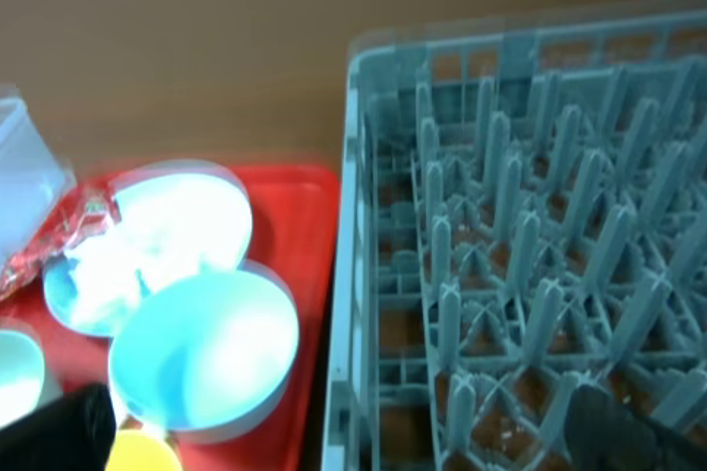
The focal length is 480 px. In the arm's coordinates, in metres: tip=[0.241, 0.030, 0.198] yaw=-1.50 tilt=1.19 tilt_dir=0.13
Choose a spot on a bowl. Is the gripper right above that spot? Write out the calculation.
Bowl: at (205, 344)
Going straight down, the gripper lands: below the picture
Offset right in the picture ≈ -0.129 m
Offset up in the picture ≈ 0.142 m
Picture right, in the arm's axes = (cos(yaw), sin(yaw)) = (cos(-1.50), sin(-1.50)) = (0.071, -0.997)
Picture up, in the arm's axes = (-sin(yaw), cos(yaw)) = (0.997, 0.071)
Move = offset right × picture right + offset up × picture up = -0.129 × (0.071, -0.997) + 0.142 × (0.997, 0.071) = (0.132, 0.139) m
Target = tip + move = (0.241, 0.030) + (0.132, 0.139) = (0.373, 0.169) m
Distance to move = √(0.132² + 0.139²) = 0.192 m
Lined up (within 0.02 m)? 0.192 ≥ 0.02, so no
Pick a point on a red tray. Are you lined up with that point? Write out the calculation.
Red tray: at (245, 467)
Going straight down, the gripper lands: below the picture
Offset right in the picture ≈ -0.088 m
Offset up in the picture ≈ 0.056 m
Picture right, in the arm's axes = (cos(yaw), sin(yaw)) = (cos(-1.50), sin(-1.50)) = (0.071, -0.997)
Picture up, in the arm's axes = (-sin(yaw), cos(yaw)) = (0.997, 0.071)
Move = offset right × picture right + offset up × picture up = -0.088 × (0.071, -0.997) + 0.056 × (0.997, 0.071) = (0.050, 0.092) m
Target = tip + move = (0.241, 0.030) + (0.050, 0.092) = (0.291, 0.122) m
Distance to move = √(0.050² + 0.092²) = 0.105 m
Lined up (within 0.02 m)? 0.105 ≥ 0.02, so no
